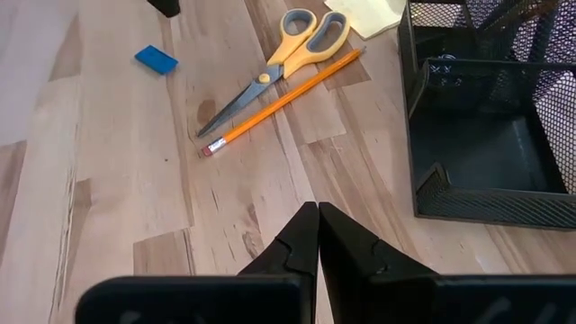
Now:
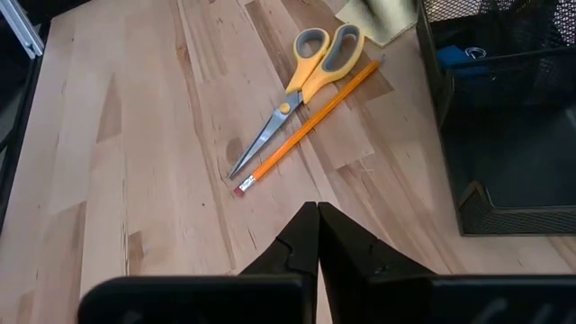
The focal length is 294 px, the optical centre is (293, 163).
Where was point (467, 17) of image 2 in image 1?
[443, 28]
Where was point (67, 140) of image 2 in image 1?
[10, 73]
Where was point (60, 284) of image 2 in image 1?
out of view
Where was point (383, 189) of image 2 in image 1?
[350, 167]
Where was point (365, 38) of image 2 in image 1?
[350, 28]
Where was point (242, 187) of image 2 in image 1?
[211, 148]
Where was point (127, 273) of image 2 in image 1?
[69, 220]
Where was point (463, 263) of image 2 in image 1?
[413, 241]
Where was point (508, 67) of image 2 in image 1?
[475, 71]
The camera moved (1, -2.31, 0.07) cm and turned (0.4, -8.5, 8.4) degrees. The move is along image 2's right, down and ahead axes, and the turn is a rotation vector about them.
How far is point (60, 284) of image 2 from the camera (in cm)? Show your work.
Match in image 1: out of view, so can't triangulate
Depth ≈ 23.6 cm
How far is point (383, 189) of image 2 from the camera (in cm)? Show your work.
Match in image 1: (350, 167)
Lens distortion: small
Corrected for the turn = (350, 167) rotated by (-0.4, 8.5, -8.4) degrees = (397, 157)
Disparity in y = 157 - 189 = -32 px
Pixels from centre = 157 - 163 = -6 px
Depth = (focal length · move down - pixels from centre · move ahead) / disparity = (294 · (-2.31) - (-6) · 0.07) / (-32) = (-679.14 - (-0.42)) / (-32) = -678.72 / (-32) = 21.2 cm
